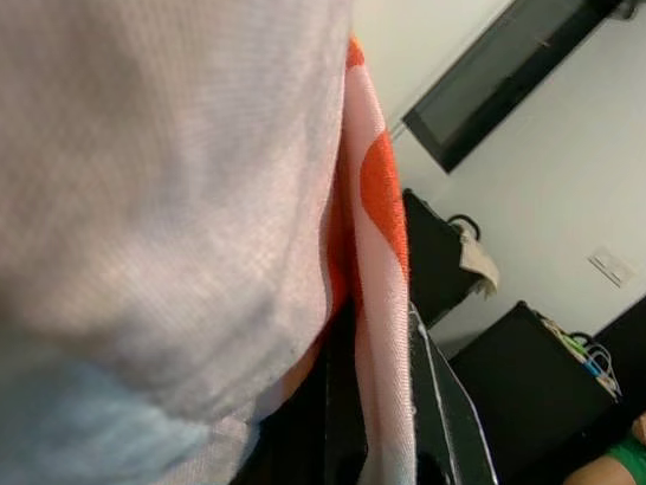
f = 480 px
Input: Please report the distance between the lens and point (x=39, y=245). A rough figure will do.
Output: roughly 5 cm
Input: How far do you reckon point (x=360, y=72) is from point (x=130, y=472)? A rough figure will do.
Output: roughly 7 cm
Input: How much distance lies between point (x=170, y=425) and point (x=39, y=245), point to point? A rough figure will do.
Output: roughly 3 cm
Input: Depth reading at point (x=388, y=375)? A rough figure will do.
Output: roughly 6 cm
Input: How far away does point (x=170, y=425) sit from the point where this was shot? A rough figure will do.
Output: roughly 6 cm
